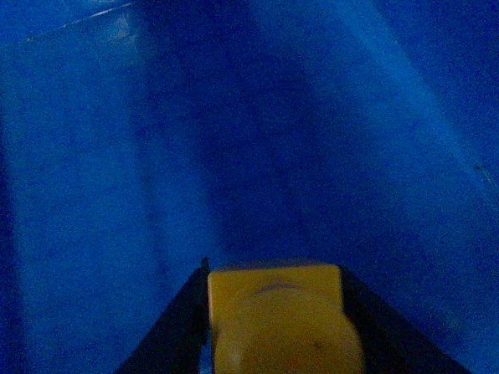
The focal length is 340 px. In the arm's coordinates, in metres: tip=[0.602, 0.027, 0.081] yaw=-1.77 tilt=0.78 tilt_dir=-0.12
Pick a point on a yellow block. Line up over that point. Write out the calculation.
Yellow block: at (281, 332)
Going straight down, the gripper lands at: (269, 284)
Gap right in the picture ≈ 0.002 m
Gap up in the picture ≈ -0.010 m
Picture right, in the arm's axes = (cos(yaw), sin(yaw)) = (cos(-1.77), sin(-1.77)) = (-0.198, -0.980)
Picture up, in the arm's axes = (-sin(yaw), cos(yaw)) = (0.980, -0.198)
Move = gap right × picture right + gap up × picture up = 0.002 × (-0.198, -0.980) + (-0.010) × (0.980, -0.198) = (-0.010, 0.000) m
New position = tip + move = (0.602, 0.027) + (-0.010, 0.000) = (0.592, 0.027) m
Length of the move = √((-0.010)² + 0.000²) = 0.010 m
Lined up already (within 0.02 m)? 0.010 < 0.02, so yes
